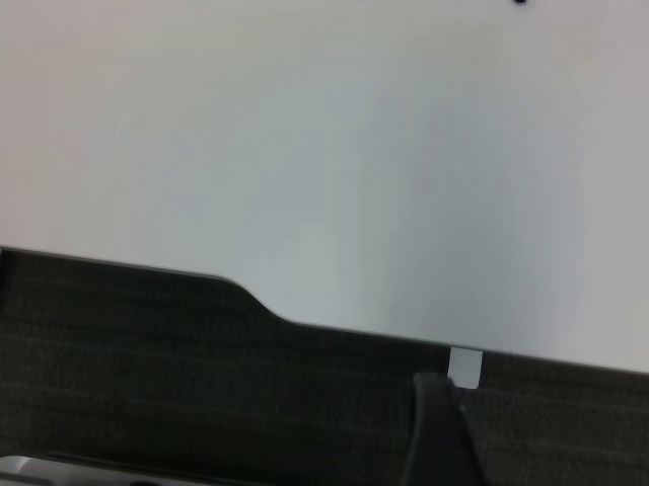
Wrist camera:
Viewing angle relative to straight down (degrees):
14°
